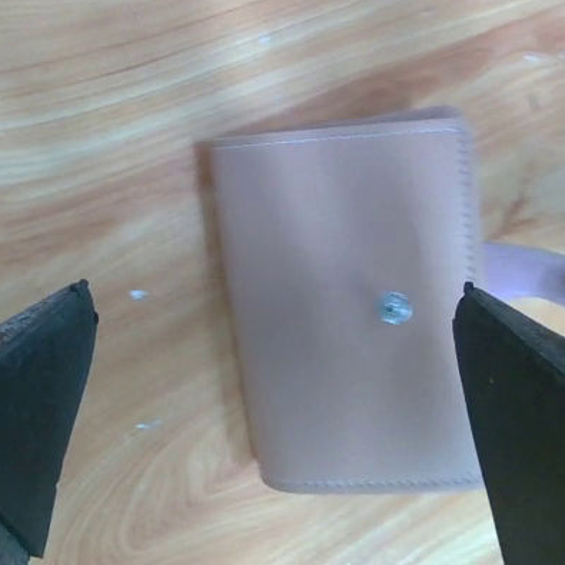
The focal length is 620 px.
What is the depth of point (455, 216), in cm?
17.3
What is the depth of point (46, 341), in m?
0.117
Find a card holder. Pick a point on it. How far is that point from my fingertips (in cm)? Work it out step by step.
Where the fingertips would meet: at (275, 300), depth ≈ 14.9 cm
Card holder: at (344, 193), depth ≈ 17.6 cm
Forward = object depth - fingertip depth = 17.6 - 14.9 = 2.7 cm
Right of the fingertips ≈ 1.9 cm
Down from the fingertips ≈ -2.7 cm
Straight-line distance = √(forward² + right² + down²) = √(2.7² + 1.9² + (-2.7)²) = 4.3 cm
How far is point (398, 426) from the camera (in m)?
0.175
